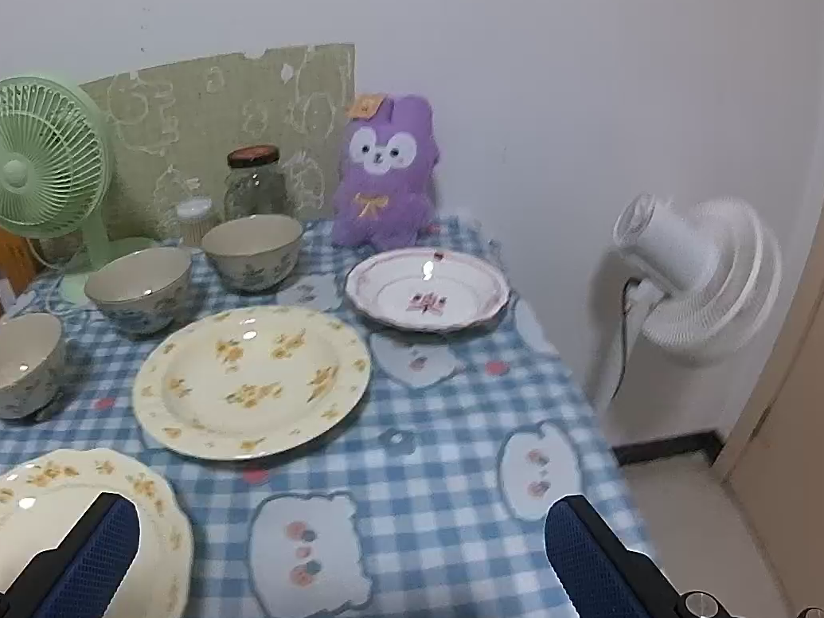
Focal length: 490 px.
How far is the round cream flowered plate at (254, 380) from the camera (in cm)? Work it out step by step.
Real size ≈ 20.6 cm
Opposite edges: (132, 403), (371, 362)
Apparent size = √((371 - 132)² + (403 - 362)²) = 242 px
Distance = focal length · real size / apparent size = 490 · 20.6 / 242 = 41.7 cm
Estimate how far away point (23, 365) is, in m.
0.439
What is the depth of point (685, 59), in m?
0.558
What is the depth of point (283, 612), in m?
0.274
